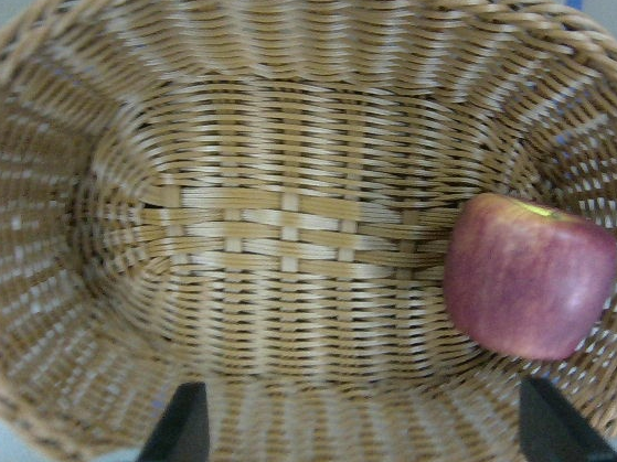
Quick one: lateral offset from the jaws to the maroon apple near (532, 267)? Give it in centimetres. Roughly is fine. Roughly 8 centimetres right.
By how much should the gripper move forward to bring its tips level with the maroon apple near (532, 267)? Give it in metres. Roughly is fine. Close to 0.06 metres.
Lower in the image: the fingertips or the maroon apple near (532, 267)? The fingertips are lower in the image.
